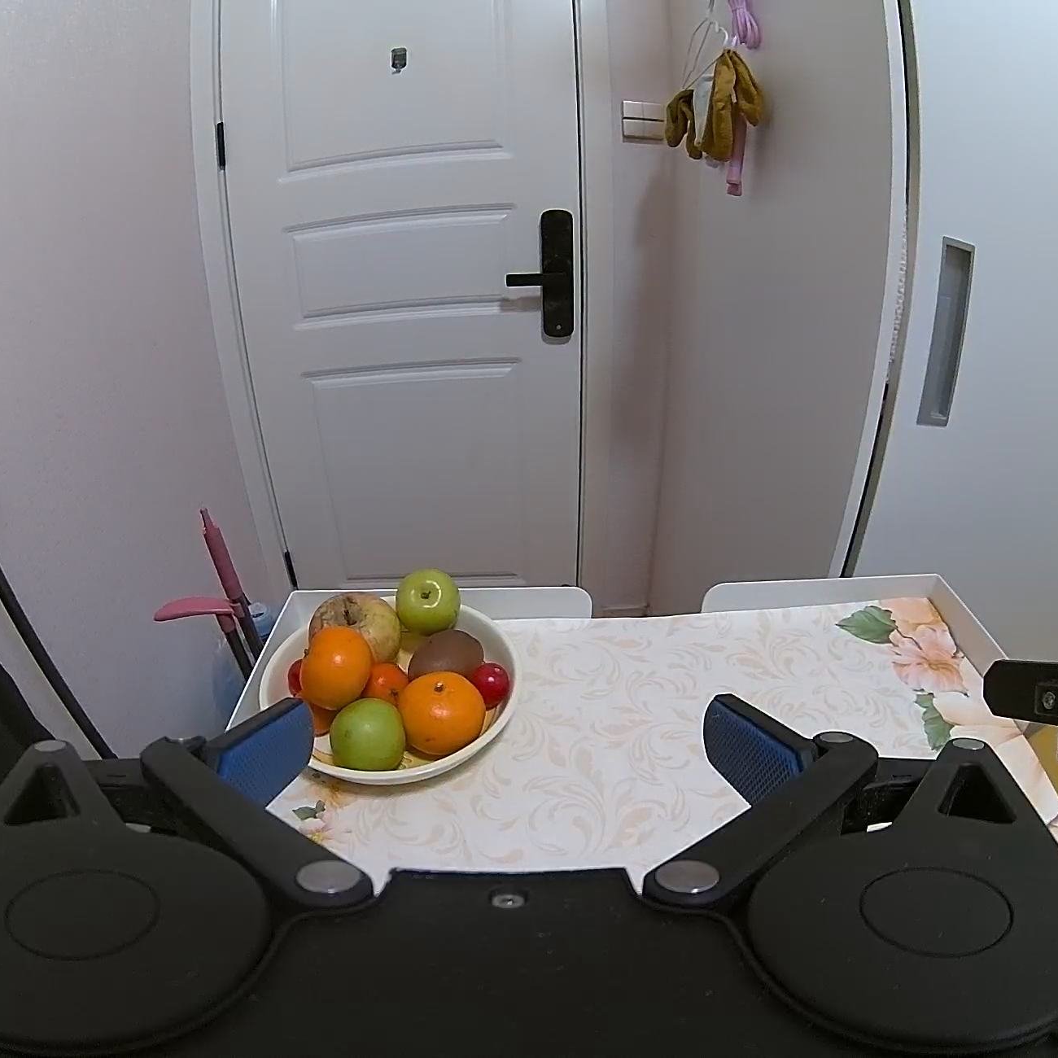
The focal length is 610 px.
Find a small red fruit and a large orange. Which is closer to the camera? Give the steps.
Small red fruit: at (491, 681), depth ~ 43.7 cm
Large orange: at (442, 710), depth ~ 39.3 cm
Comparison: 39.3 < 43.7
Answer: large orange
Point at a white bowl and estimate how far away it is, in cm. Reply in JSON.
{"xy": [474, 622], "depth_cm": 50.6}
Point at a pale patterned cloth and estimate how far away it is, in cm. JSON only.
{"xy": [600, 773], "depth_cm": 40.4}
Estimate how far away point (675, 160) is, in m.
1.01
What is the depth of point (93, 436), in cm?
79.9
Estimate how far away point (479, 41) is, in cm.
88.9
